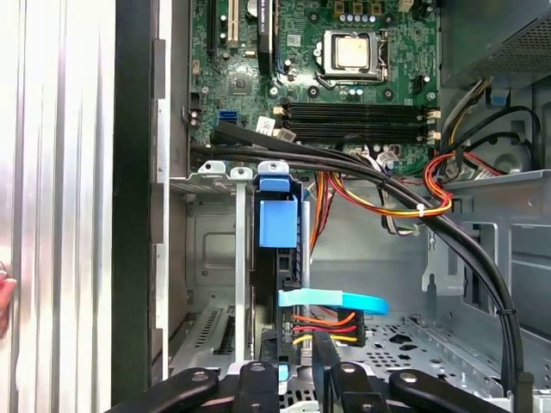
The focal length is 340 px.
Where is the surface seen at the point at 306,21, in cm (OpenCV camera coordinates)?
(3.0, -18.9, 33.7)

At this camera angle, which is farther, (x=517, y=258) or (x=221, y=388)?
(x=517, y=258)

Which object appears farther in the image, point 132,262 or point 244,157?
point 244,157

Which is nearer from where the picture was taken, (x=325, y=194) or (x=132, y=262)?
(x=132, y=262)

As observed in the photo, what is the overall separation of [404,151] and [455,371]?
0.200 metres

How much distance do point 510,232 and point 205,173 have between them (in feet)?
0.707

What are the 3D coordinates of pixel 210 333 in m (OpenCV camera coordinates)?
(-0.050, 0.094, 0.260)

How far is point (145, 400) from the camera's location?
0.296ft

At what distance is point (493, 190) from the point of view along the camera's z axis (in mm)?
258

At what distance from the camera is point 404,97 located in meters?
0.340

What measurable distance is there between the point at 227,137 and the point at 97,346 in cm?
25.0

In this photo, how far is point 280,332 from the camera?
187 mm

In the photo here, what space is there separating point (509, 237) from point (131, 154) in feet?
0.830

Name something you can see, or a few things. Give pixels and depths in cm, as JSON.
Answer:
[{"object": "green motherboard", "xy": [318, 77], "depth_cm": 33.5}, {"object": "disk", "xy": [277, 259], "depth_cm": 19.5}]

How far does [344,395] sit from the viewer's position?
0.092 m

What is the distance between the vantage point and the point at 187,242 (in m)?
0.340

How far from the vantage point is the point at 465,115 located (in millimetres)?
346

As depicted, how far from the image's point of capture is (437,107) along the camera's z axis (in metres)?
0.328
